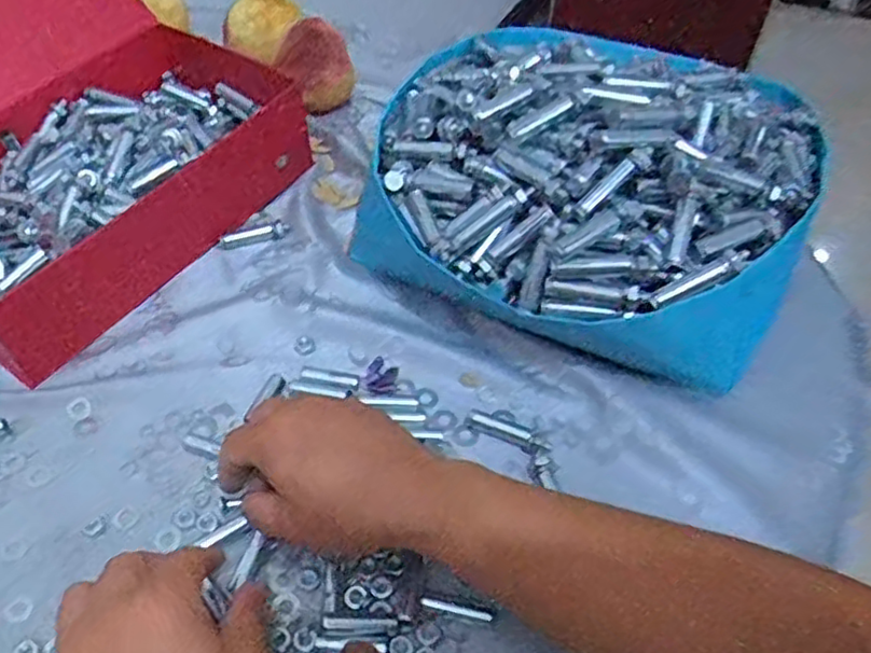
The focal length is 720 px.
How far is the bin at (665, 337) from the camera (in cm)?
48.4
